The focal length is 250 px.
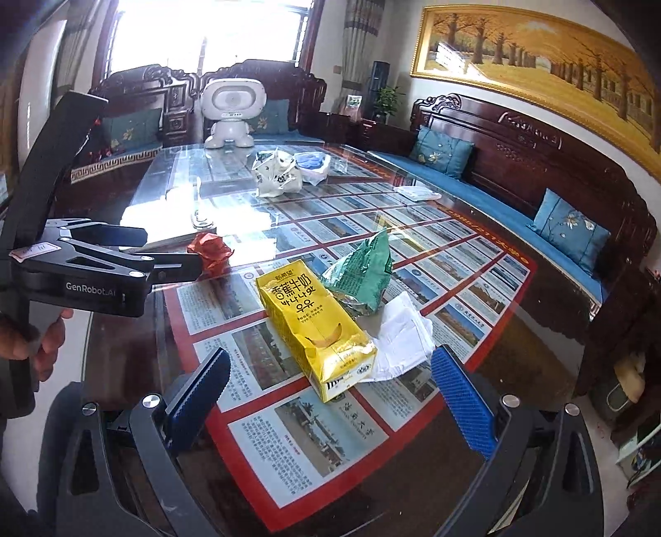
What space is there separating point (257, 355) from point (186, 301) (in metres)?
0.100

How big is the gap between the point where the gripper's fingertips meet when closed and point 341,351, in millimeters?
40

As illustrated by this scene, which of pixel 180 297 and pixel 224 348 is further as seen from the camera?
pixel 180 297

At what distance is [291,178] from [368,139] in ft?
4.743

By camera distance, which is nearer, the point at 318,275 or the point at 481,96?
the point at 318,275

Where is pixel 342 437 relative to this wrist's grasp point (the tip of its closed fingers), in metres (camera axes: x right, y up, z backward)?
(0.009, -0.079, -0.028)

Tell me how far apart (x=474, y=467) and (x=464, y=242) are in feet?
1.424

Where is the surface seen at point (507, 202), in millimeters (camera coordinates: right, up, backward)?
(1178, 497, -1318)

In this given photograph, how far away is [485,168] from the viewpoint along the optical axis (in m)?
1.405

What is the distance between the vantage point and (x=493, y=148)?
130.3 cm

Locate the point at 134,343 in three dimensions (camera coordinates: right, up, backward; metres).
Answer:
(-0.179, -0.061, -0.178)

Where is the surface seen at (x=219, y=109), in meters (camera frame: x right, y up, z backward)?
(-0.411, 0.631, -0.736)

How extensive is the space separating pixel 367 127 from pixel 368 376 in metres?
1.844

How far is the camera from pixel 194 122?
1.521 m

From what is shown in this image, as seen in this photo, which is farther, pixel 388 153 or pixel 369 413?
pixel 388 153

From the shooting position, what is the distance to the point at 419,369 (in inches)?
8.49

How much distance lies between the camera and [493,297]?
0.331m

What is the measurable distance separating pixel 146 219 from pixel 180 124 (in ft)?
4.097

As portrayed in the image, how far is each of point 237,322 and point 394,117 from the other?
8.121ft

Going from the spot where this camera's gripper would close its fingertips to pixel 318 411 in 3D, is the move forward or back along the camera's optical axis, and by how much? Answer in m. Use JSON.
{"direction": "forward", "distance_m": 0.043}

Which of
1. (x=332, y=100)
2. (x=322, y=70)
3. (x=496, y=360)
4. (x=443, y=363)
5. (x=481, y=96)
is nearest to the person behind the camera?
(x=443, y=363)

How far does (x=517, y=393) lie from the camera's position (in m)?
0.196

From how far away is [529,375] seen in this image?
217 mm

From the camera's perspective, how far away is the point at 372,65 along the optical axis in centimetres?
178.2

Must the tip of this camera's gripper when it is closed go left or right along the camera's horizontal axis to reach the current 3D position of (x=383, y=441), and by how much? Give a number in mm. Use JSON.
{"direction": "right", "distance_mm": 39}

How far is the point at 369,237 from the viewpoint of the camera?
40.0 cm

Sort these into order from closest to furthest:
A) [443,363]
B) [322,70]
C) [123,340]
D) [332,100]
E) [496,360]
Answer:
[443,363], [123,340], [496,360], [322,70], [332,100]
